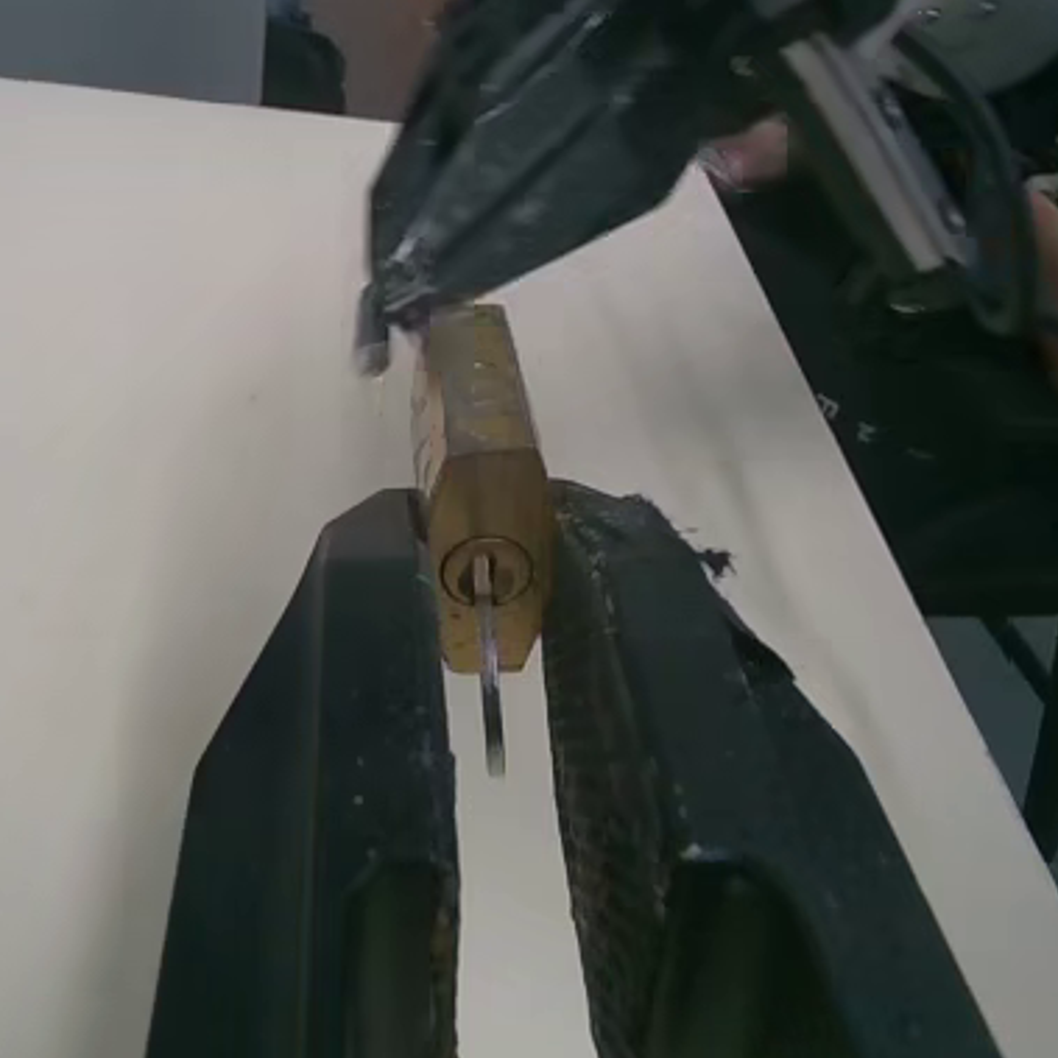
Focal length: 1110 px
The brass padlock measures 1.1 centimetres across.
The range from the camera to the brass padlock is 9.4 centimetres.
